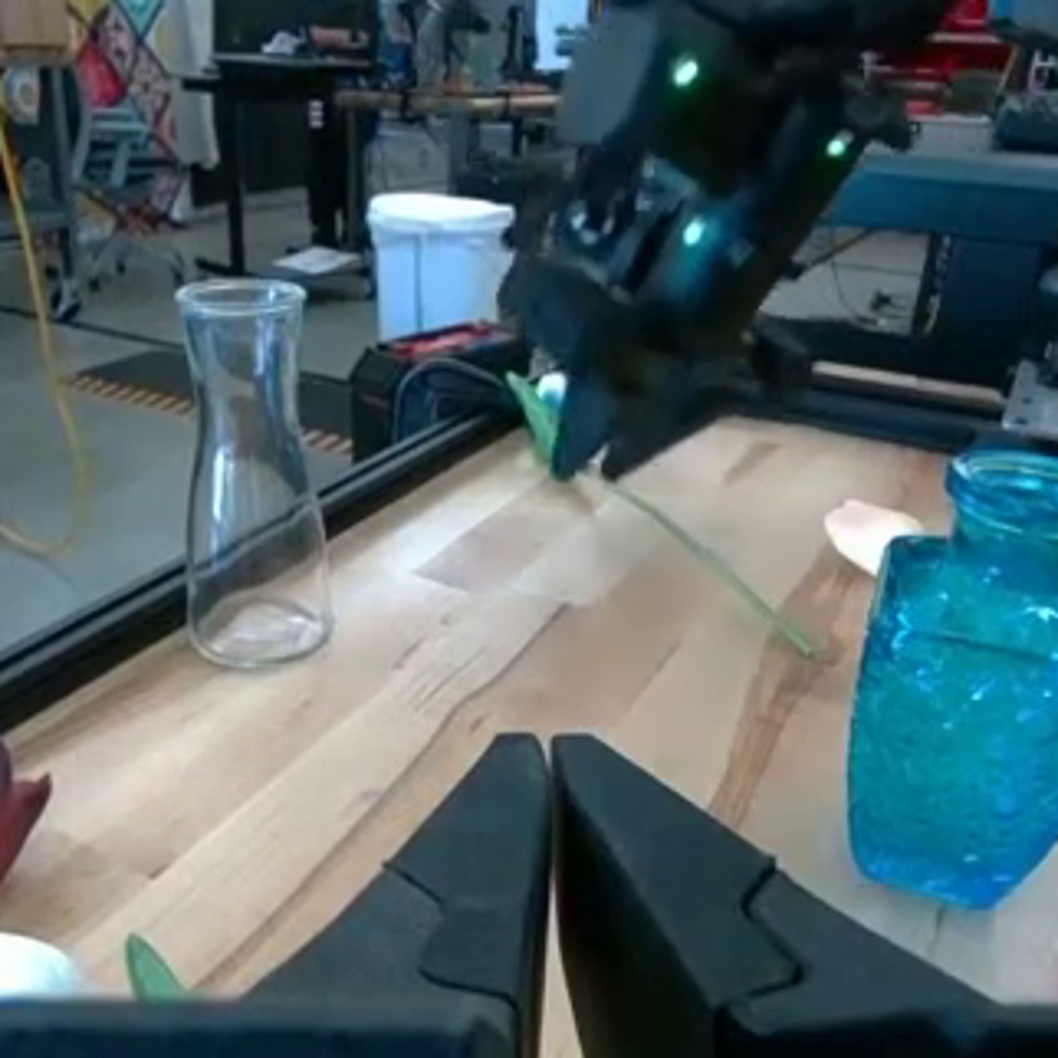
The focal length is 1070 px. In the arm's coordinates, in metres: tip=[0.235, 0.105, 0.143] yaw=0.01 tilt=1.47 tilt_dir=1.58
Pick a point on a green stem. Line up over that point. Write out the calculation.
Green stem: at (714, 563)
Spot straight below the gripper: below the picture
Offset right in the picture ≈ 0.121 m
Offset up in the picture ≈ 0.387 m
Picture right, in the arm's axes = (cos(yaw), sin(yaw)) = (cos(0.01), sin(0.01)) = (1.000, 0.010)
Picture up, in the arm's axes = (-sin(yaw), cos(yaw)) = (-0.010, 1.000)
Move = offset right * picture right + offset up * picture up = 0.121 * (1.000, 0.010) + 0.387 * (-0.010, 1.000) = (0.117, 0.388) m
Target = tip + move = (0.235, 0.105) + (0.117, 0.388) = (0.352, 0.493) m
Distance to move = sqrt(0.117^2 + 0.388^2) = 0.405 m
Already lined up (within 0.02 m)? 0.405 >= 0.02, so no
